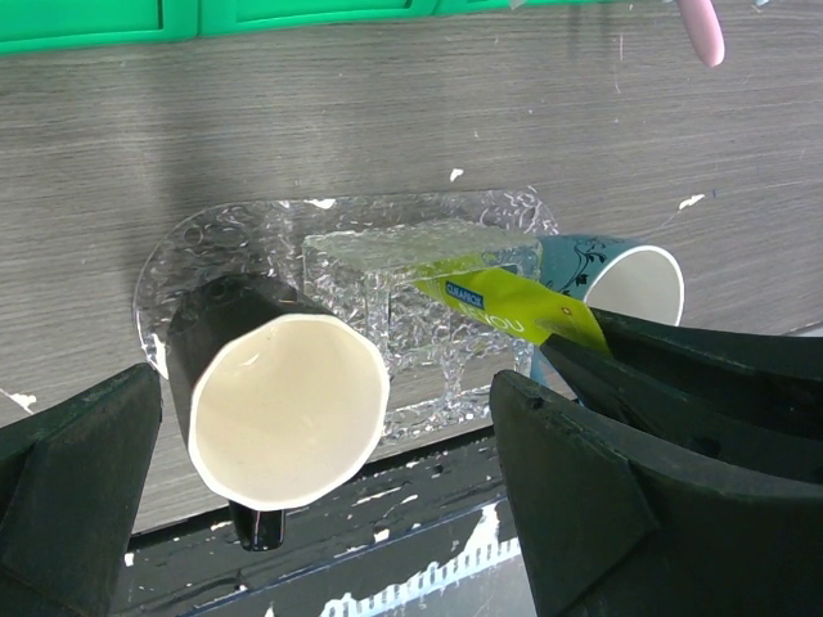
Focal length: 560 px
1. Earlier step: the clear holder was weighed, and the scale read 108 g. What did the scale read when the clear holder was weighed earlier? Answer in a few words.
108 g
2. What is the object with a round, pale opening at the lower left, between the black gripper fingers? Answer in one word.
Mug
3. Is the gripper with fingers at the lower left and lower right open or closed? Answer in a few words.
It is open
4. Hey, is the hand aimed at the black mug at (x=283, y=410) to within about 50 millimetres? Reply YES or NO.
NO
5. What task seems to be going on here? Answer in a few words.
Handling items around a clear holder
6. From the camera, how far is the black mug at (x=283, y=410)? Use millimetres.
approximately 223 millimetres
